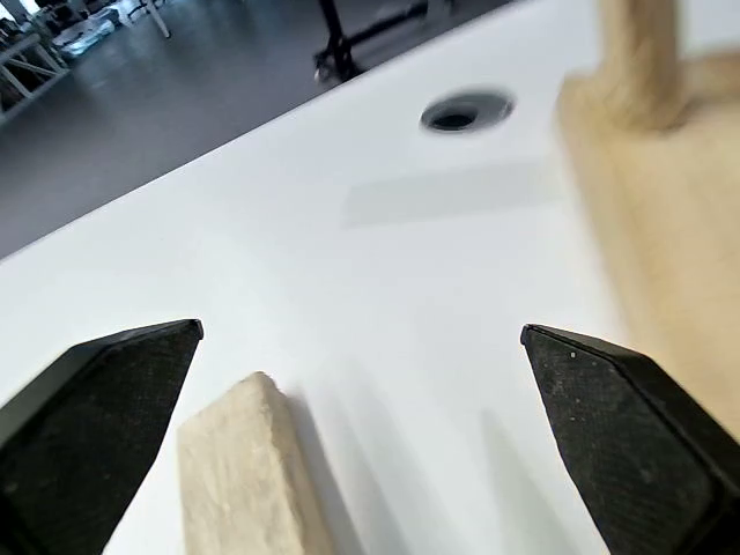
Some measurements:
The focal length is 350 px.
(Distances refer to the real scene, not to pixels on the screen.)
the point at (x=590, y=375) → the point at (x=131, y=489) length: 10 cm.
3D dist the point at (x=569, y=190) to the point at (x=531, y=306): 8 cm.
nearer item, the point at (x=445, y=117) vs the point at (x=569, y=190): The point at (x=569, y=190).
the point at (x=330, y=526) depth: 13 cm.
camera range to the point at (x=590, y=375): 7 cm.
